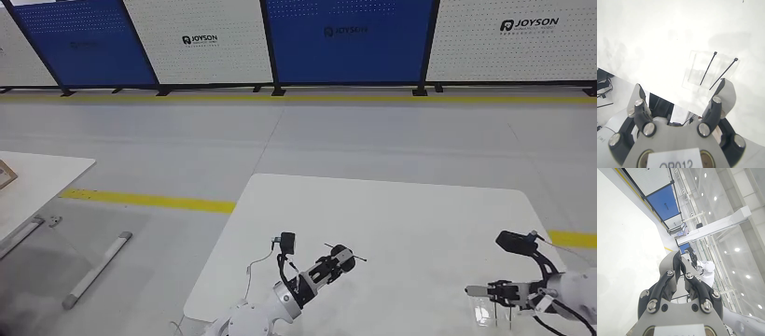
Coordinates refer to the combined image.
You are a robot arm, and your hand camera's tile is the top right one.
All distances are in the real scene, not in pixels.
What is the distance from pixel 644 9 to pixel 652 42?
0.307ft

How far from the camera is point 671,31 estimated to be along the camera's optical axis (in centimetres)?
19.1

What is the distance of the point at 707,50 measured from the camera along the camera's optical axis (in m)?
0.174

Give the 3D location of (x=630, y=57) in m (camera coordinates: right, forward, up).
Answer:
(-0.209, 0.283, 0.111)

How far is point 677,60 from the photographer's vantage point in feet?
0.690

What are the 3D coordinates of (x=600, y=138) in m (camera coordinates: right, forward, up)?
(-0.363, 0.317, -0.245)

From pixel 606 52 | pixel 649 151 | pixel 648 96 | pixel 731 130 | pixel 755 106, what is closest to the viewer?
pixel 649 151

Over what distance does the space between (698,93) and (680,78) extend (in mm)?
71

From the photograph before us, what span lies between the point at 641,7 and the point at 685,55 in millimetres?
204

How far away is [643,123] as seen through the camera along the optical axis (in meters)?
0.063

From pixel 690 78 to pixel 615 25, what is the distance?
370mm

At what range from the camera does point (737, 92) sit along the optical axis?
7.11 inches

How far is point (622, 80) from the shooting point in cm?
161.8

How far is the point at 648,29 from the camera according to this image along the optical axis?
214 millimetres

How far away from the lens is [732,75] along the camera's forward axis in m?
0.172

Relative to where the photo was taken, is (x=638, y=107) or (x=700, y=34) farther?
(x=700, y=34)

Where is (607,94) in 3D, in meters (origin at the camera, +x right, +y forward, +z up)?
(-2.332, 2.183, -0.337)

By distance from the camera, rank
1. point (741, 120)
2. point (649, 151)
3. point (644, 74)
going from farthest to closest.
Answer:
point (644, 74)
point (741, 120)
point (649, 151)

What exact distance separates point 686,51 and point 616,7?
0.317 metres

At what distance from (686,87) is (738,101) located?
0.137 metres

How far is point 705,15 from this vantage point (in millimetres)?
152

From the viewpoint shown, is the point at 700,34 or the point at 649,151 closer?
the point at 649,151

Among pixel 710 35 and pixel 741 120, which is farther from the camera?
pixel 741 120
